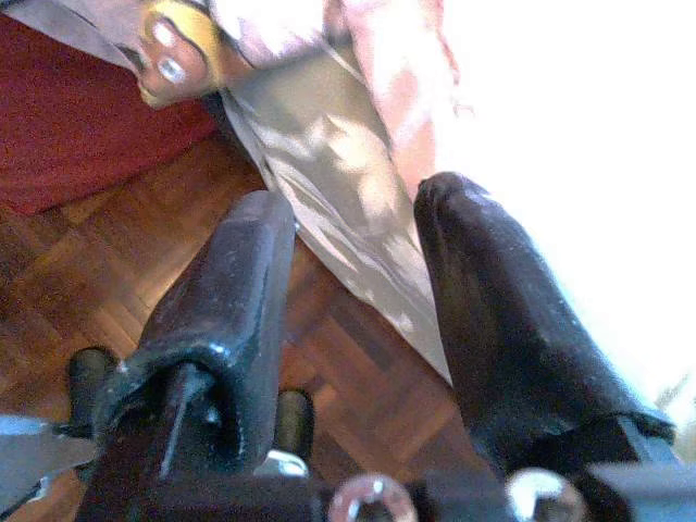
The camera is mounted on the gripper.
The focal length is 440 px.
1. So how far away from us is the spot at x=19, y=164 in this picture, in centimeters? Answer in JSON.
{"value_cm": 52.6}
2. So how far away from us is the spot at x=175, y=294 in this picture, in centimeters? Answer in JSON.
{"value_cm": 6.4}
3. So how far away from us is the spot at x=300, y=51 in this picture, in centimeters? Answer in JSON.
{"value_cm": 24.1}
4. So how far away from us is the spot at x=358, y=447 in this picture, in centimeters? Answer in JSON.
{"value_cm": 67.2}
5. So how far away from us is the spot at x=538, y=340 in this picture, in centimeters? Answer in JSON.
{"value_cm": 5.8}
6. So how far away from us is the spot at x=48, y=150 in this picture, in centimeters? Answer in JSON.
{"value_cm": 52.3}
